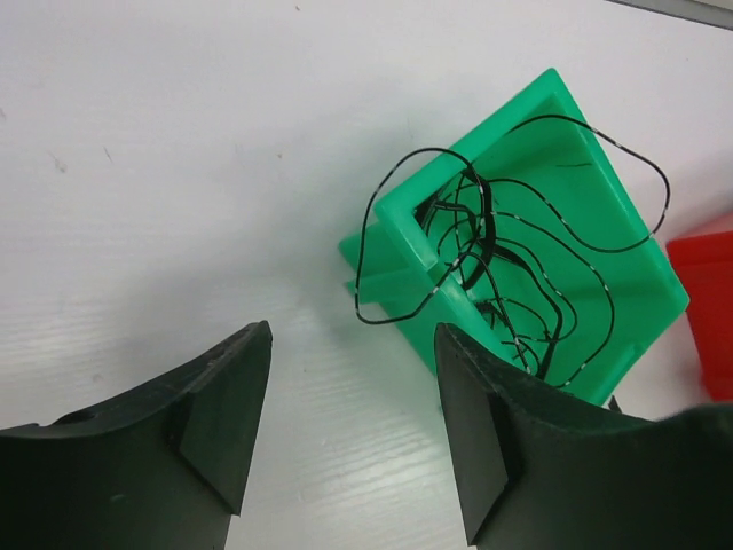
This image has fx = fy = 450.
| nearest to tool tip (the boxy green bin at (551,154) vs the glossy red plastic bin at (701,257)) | boxy green bin |
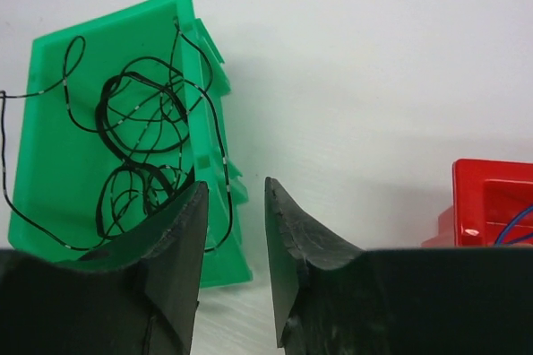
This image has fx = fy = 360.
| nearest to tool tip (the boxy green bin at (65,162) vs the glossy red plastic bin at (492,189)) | glossy red plastic bin |
